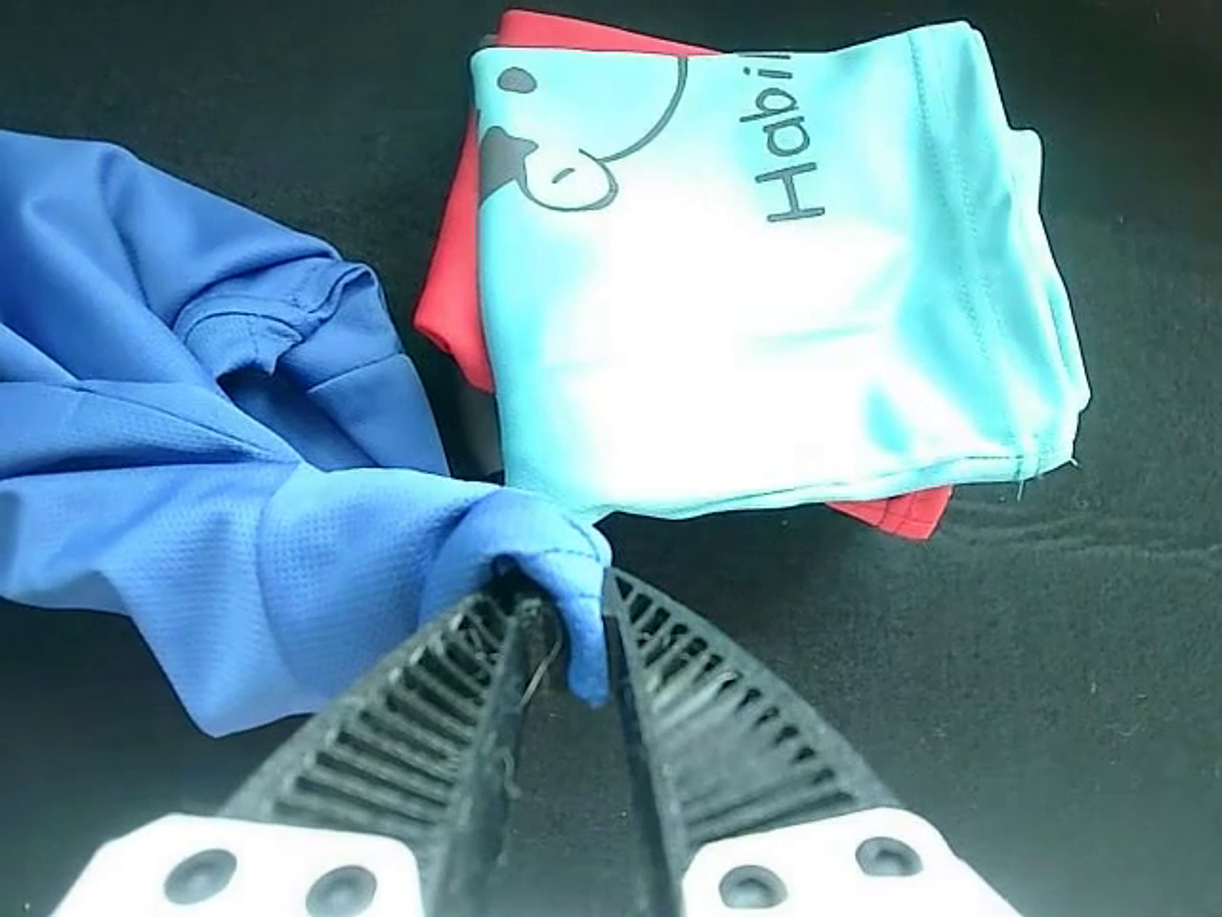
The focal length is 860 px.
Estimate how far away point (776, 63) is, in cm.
27.5
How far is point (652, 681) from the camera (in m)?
0.103
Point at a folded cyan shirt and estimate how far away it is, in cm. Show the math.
Pixel: (762, 287)
Edge pixels: (479, 288), (1051, 258)
Apparent size = √((1051 − 479)² + (288 − 258)²) = 573 px
True size ≈ 16.8 cm
Distance = focal length × true size / apparent size = 860 × 16.8 / 573 = 25.2 cm
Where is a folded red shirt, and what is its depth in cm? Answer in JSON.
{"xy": [455, 287], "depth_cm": 24.2}
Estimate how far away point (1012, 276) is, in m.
0.252
